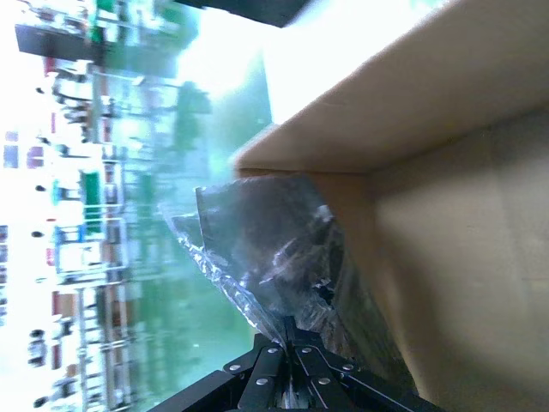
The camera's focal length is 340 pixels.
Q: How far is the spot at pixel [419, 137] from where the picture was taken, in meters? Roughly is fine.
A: 0.26 meters
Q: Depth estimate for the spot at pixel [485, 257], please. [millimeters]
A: 253 millimeters
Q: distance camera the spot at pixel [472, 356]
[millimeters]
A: 260 millimeters
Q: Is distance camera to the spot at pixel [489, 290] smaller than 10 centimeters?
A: Nope
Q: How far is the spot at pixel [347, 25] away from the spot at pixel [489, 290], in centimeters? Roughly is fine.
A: 30 centimeters
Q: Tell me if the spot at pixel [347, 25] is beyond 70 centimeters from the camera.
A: Nope
